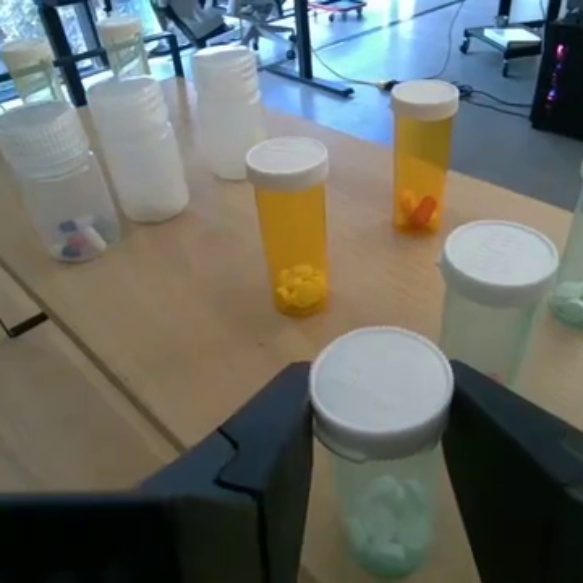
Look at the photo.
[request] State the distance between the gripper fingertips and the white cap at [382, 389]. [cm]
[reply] Around 1.8 centimetres
